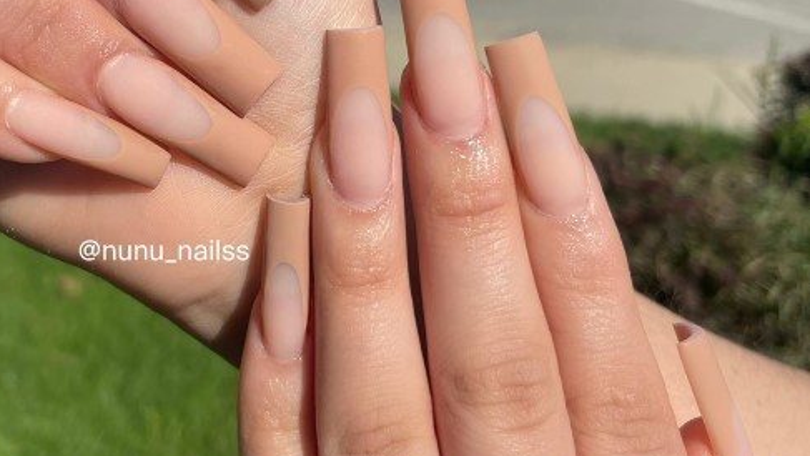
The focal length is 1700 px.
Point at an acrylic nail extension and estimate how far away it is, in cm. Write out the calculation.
Pixel: (539, 127)
Endpoints: (511, 40), (567, 215)
Apparent size = √((567 - 511)² + (215 - 40)²) = 184 px
Real size ≈ 2.4 cm
Distance = focal length · real size / apparent size = 1700 · 2.4 / 184 = 22.2 cm
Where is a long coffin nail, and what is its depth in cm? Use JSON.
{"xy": [719, 416], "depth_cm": 24.1}
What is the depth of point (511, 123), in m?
0.223
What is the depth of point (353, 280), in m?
0.228
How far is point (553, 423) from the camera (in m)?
0.224
